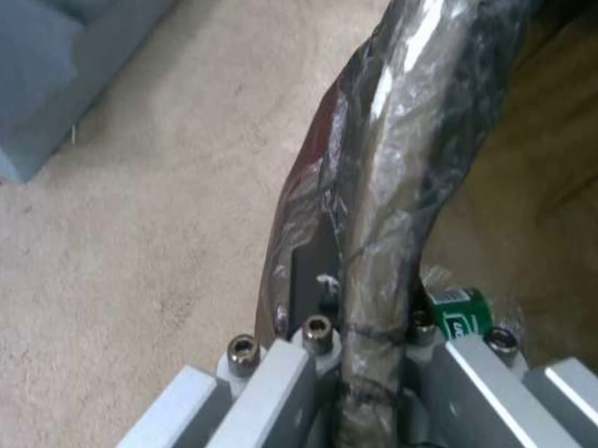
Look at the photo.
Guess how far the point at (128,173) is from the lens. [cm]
Approximately 48.1 centimeters.

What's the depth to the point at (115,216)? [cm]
Approximately 45.0 centimeters.

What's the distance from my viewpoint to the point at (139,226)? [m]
Approximately 0.447 meters.

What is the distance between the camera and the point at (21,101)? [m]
Approximately 0.352 meters.

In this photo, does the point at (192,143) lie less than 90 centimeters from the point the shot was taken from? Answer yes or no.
Yes.

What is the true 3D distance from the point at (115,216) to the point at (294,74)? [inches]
Approximately 12.3 inches.

